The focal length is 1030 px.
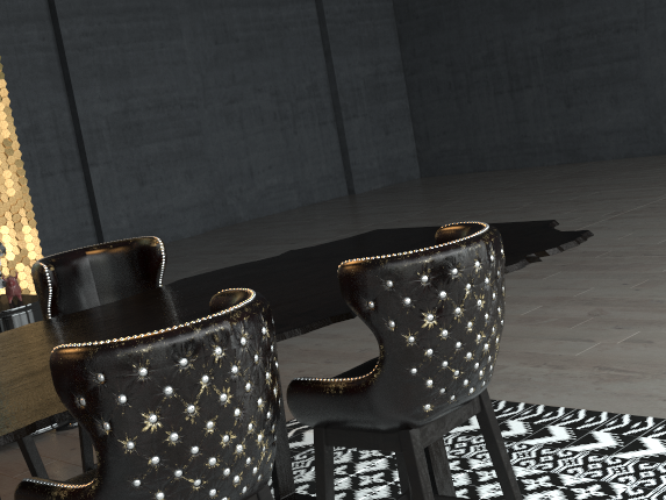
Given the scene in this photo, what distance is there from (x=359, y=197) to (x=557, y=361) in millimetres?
11386

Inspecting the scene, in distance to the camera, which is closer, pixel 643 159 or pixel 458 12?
pixel 643 159

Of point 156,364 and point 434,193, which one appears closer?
point 156,364

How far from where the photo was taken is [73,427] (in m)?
5.58

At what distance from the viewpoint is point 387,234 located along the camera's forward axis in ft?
13.5

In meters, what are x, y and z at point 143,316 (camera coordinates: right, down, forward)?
(-0.58, 0.21, 3.19)

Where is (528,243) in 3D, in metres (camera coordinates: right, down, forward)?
(0.63, -0.02, 3.29)

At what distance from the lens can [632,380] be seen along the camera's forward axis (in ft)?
15.4

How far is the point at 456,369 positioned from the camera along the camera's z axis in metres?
2.46

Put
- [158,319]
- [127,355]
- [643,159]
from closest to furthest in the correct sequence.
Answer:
1. [127,355]
2. [158,319]
3. [643,159]

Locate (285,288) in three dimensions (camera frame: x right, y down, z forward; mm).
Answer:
(-150, 122, 3240)

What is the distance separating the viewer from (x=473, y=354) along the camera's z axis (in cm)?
248

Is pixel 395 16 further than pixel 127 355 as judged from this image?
Yes

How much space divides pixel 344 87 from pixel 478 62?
222 centimetres

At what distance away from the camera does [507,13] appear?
53.0 ft

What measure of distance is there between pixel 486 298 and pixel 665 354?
288cm

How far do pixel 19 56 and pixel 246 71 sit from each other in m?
3.71

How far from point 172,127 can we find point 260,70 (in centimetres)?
205

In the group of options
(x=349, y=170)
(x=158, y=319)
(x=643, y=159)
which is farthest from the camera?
(x=349, y=170)

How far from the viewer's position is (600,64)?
15.2 m

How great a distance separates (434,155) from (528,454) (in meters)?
14.1

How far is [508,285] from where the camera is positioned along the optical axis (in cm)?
738

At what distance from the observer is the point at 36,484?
215 centimetres
